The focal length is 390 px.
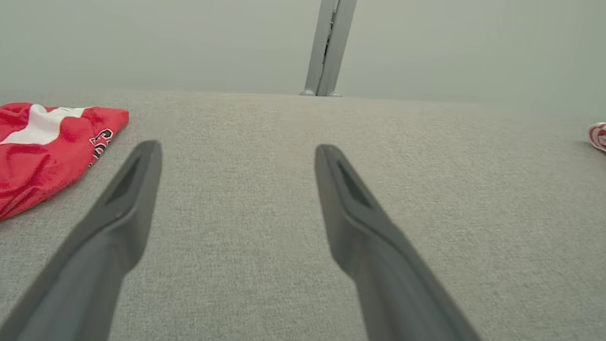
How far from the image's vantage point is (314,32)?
0.837 metres

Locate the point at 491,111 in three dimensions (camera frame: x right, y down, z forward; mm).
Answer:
(267, -88, 607)

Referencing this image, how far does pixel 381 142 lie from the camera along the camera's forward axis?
0.442m

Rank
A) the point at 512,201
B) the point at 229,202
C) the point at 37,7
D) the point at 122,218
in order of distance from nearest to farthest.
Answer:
the point at 122,218, the point at 229,202, the point at 512,201, the point at 37,7

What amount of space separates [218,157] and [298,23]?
55.4cm

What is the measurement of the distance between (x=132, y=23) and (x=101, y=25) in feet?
0.208

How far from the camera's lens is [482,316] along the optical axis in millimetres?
280

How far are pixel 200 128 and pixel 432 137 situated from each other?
0.266m

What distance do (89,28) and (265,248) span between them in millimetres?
675

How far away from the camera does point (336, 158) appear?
0.102m

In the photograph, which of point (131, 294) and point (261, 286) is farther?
point (261, 286)

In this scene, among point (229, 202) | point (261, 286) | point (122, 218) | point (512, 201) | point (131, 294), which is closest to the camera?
point (122, 218)

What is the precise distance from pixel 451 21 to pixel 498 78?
208mm

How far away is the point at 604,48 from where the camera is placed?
40.28 inches

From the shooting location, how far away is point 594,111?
3.656 ft

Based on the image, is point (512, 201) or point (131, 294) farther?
point (512, 201)

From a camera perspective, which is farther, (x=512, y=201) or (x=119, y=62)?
(x=119, y=62)

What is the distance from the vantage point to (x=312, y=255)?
284 mm

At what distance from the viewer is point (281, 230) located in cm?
29.6

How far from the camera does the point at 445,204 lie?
36.7 centimetres

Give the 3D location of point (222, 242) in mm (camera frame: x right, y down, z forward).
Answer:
(-57, 51, 274)

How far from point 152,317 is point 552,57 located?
1.094 m

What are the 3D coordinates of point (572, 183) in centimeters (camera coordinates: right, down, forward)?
(27.1, 1.1, 44.8)
